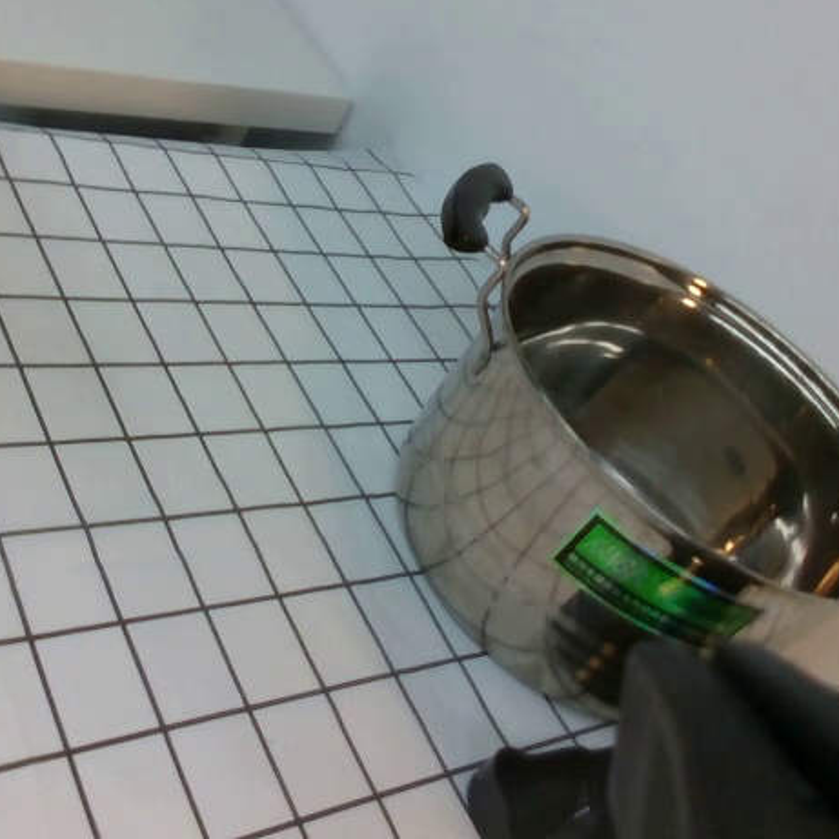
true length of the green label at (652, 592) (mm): 79
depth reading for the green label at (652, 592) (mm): 465
